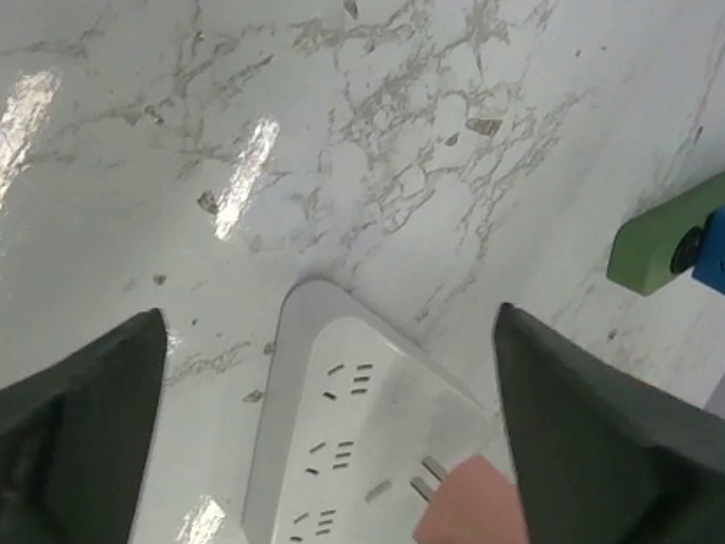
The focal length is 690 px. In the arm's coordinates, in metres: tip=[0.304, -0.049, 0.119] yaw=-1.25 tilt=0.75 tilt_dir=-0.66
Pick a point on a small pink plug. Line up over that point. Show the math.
Small pink plug: pixel (472, 529)
Where the gripper would land: (123, 163)
Gap right in the image ≈ 0.067 m
Gap up in the image ≈ -0.125 m
Image right, in the arm's axes = (cos(yaw), sin(yaw)) = (cos(-1.25), sin(-1.25)) = (0.315, -0.949)
Image up, in the arm's axes = (-sin(yaw), cos(yaw)) = (0.949, 0.315)
Move = gap right · image right + gap up · image up = 0.067 · (0.315, -0.949) + (-0.125) · (0.949, 0.315) = (-0.098, -0.103) m
New position = tip + move = (0.304, -0.049) + (-0.098, -0.103) = (0.206, -0.152) m
Length of the move = √((-0.098)² + (-0.103)²) = 0.142 m
Already lined up (within 0.02 m)? 0.142 ≥ 0.02, so no
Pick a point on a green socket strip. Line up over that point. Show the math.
Green socket strip: pixel (655, 247)
Where the gripper would land: (123, 163)
Gap right in the image ≈ 0.334 m
Gap up in the image ≈ -0.137 m
Image right, in the arm's axes = (cos(yaw), sin(yaw)) = (cos(-1.25), sin(-1.25)) = (0.315, -0.949)
Image up, in the arm's axes = (-sin(yaw), cos(yaw)) = (0.949, 0.315)
Move = gap right · image right + gap up · image up = 0.334 · (0.315, -0.949) + (-0.137) · (0.949, 0.315) = (-0.025, -0.360) m
New position = tip + move = (0.304, -0.049) + (-0.025, -0.360) = (0.279, -0.409) m
Length of the move = √((-0.025)² + (-0.360)²) = 0.361 m
Already lined up (within 0.02 m)? 0.361 ≥ 0.02, so no
